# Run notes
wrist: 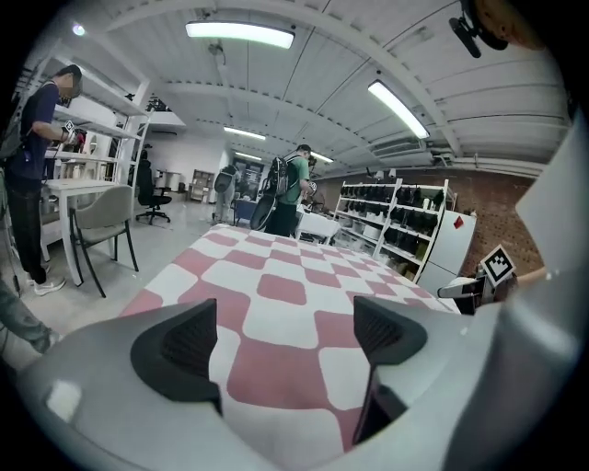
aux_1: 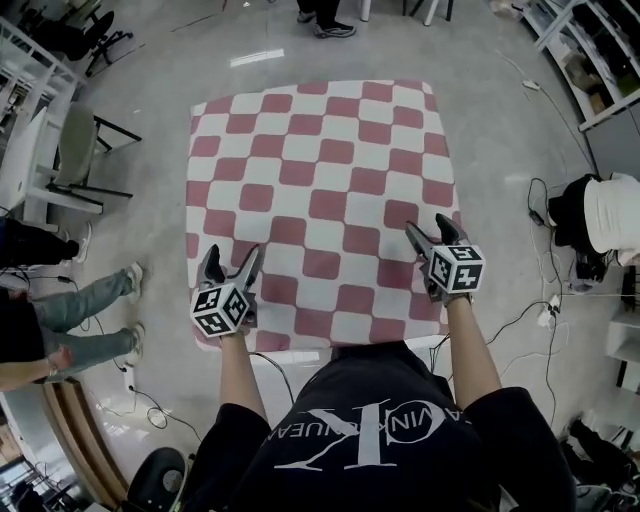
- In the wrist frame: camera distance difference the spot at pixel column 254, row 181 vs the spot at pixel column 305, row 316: 4.6 m
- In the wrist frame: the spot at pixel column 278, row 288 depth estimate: 0.2 m
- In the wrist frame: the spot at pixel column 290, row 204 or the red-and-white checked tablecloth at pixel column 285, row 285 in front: The red-and-white checked tablecloth at pixel column 285, row 285
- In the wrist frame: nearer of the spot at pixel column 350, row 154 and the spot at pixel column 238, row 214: The spot at pixel column 238, row 214
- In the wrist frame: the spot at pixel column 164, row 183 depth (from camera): 4.1 m
